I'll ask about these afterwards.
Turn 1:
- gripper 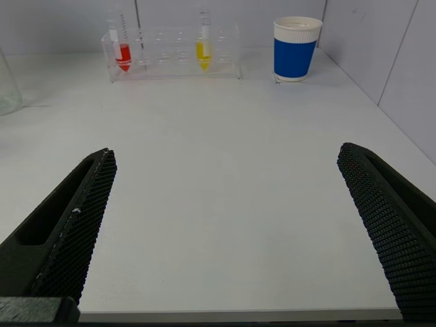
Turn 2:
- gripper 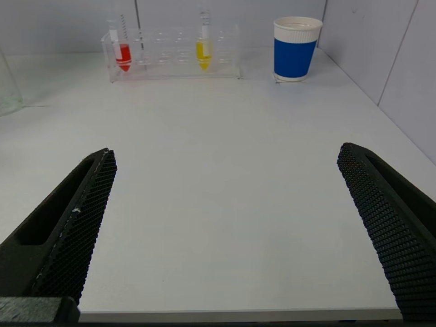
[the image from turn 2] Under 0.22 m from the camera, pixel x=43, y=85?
No.

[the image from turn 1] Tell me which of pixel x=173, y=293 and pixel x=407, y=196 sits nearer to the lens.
pixel x=407, y=196

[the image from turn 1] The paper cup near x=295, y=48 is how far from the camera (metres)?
Roughly 0.481 m.

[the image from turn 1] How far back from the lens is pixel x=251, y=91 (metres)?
I'd say 0.495 m.

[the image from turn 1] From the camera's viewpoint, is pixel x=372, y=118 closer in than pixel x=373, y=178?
No.

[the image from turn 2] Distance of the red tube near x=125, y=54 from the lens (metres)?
0.520 m or so.

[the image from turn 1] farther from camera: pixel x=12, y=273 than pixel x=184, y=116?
No.

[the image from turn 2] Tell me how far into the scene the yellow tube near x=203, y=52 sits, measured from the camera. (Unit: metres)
Approximately 0.513 m.

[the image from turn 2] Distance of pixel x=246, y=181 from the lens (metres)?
Around 0.317 m.

